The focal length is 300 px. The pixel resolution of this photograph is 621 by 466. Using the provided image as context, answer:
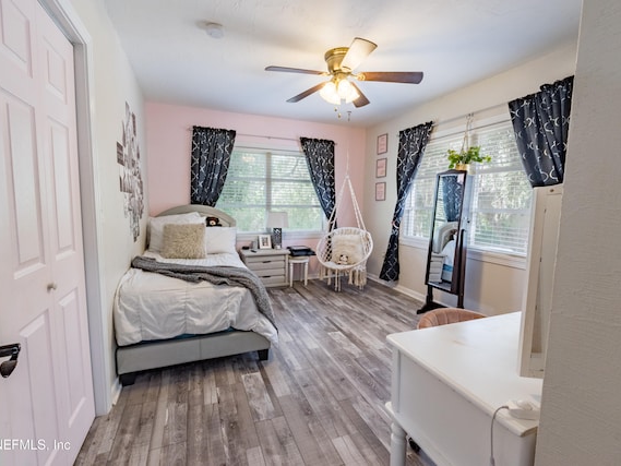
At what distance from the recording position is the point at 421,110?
391 cm

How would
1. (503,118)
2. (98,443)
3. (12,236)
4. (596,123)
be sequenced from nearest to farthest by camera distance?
1. (596,123)
2. (12,236)
3. (98,443)
4. (503,118)

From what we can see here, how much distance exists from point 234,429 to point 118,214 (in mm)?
1631

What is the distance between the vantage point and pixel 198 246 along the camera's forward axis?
127 inches

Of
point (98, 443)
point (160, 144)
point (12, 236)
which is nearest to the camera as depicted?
point (12, 236)

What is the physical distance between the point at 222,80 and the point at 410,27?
1892 mm

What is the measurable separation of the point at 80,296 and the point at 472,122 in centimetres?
373

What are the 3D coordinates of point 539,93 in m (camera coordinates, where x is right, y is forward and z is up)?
(1.92, 2.61, 1.18)

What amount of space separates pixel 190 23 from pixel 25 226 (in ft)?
6.05

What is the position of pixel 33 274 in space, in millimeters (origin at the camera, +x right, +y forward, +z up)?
(-1036, 1079, -155)

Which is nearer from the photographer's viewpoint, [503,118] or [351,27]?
[351,27]

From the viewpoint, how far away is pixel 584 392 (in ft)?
1.70

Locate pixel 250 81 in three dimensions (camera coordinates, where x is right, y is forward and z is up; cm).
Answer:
(-64, 313, 159)

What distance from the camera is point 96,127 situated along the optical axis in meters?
1.64

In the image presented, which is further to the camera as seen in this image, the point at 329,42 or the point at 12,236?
the point at 329,42

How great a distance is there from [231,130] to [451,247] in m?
3.24

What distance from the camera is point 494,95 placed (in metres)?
3.03

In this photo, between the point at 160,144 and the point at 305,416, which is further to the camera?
the point at 160,144

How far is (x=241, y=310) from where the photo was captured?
2.24 m

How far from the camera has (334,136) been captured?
16.1ft

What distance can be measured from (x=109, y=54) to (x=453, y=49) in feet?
8.58

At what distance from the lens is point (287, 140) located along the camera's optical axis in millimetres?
4602

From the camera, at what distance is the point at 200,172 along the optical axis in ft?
13.5
